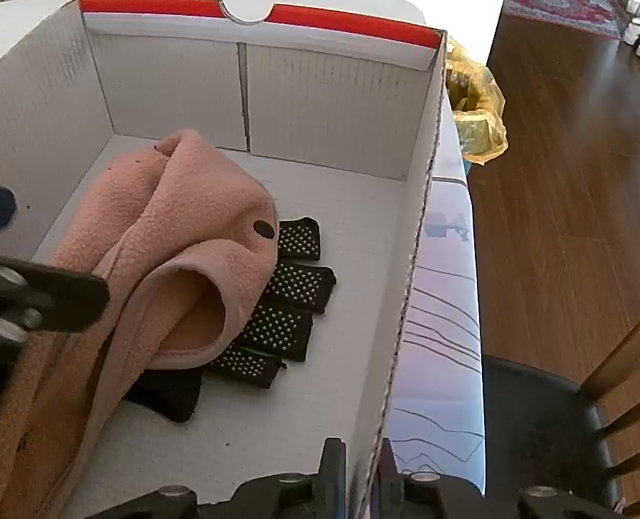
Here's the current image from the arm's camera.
Can you tell how far the surface at x=608, y=297 is from the camera? Tell me briefly.
Approximately 1.409 meters.

What distance is the surface at x=636, y=188 from the camera at? Tell me briefly.
1.741 meters from the camera.

Please report the distance between the lens and the surface at x=220, y=28. Tell me briefly.
That's 0.266 meters.

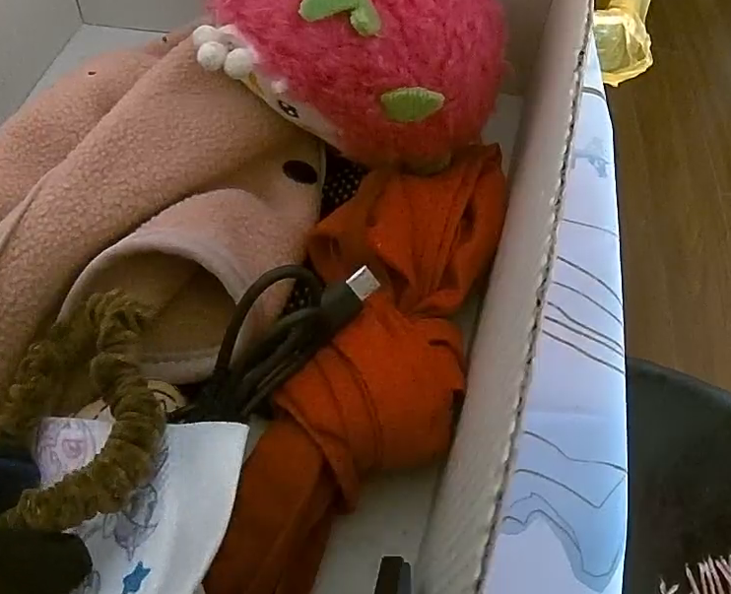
Can you tell how far the surface at x=642, y=328 is from the camera? Tell me briefly.
Approximately 0.993 meters.

What distance is the surface at x=69, y=437 from the camera at? Tell me briefly.
0.180 meters from the camera.

Please report the distance between the lens and the surface at x=61, y=115. Tell me briefly.
That's 0.215 meters.

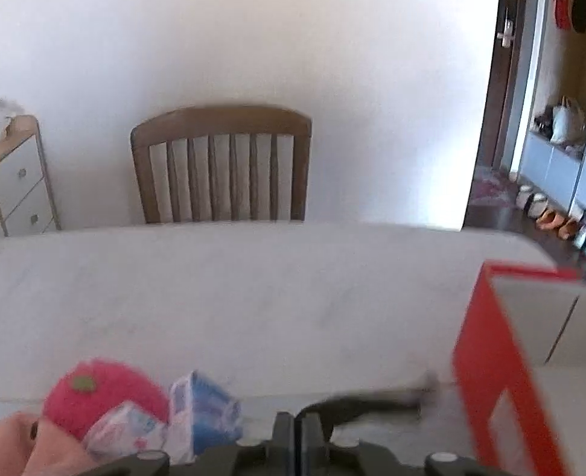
Can you tell how far the surface at x=361, y=108 is from the camera? Tell me briefly.
Approximately 1.140 meters.

What distance is the surface at x=509, y=20 from the camera at? Tell me briefly.
2.373 meters from the camera.

Please report the distance between the lens and the surface at x=39, y=321. Tell me briefly.
That's 0.402 meters.

